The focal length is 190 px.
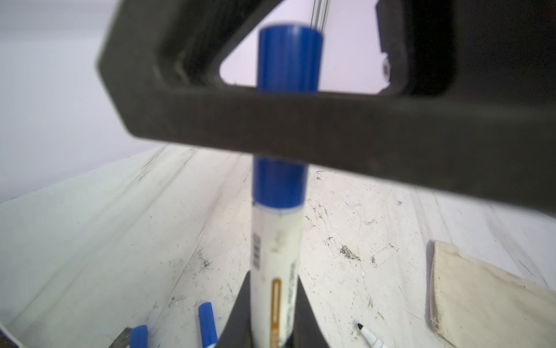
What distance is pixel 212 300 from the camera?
0.21 metres

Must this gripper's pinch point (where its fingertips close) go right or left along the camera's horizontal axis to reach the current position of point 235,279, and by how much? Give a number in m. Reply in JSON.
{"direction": "left", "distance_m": 0.045}

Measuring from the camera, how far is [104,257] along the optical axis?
0.23 m

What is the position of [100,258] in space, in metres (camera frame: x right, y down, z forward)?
(-0.203, 0.096, 0.229)

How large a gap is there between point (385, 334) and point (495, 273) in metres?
0.18

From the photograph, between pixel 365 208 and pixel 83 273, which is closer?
pixel 83 273

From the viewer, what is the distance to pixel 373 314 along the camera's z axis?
0.22 metres

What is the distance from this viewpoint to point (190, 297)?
0.21 m

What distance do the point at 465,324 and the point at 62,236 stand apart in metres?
0.48

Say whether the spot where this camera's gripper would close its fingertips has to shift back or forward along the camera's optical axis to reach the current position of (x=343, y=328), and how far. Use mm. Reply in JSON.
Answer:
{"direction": "forward", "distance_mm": 108}

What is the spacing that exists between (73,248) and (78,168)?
14.3 cm

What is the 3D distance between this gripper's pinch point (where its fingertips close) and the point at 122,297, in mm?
205

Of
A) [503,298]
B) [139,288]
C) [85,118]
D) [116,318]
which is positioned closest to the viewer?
[116,318]

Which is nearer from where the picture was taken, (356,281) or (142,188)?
(356,281)

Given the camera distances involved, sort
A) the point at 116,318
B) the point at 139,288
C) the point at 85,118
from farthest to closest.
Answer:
the point at 85,118 > the point at 139,288 > the point at 116,318

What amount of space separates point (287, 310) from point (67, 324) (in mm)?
257

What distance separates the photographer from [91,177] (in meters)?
0.32

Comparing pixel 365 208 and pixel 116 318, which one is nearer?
pixel 116 318

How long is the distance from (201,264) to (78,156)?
0.871ft

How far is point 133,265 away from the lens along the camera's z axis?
22.8 centimetres

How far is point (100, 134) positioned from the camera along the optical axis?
1.042 feet

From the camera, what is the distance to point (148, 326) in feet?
0.62

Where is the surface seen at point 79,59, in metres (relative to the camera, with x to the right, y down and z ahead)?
(-0.264, -0.142, 0.265)

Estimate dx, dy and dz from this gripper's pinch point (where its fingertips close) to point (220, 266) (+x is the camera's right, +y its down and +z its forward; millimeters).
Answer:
(-65, 57, 142)

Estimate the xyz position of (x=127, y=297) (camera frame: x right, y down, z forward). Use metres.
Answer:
(-0.153, 0.124, 0.204)

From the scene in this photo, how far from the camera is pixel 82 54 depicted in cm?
26.5

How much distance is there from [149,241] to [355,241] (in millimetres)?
277
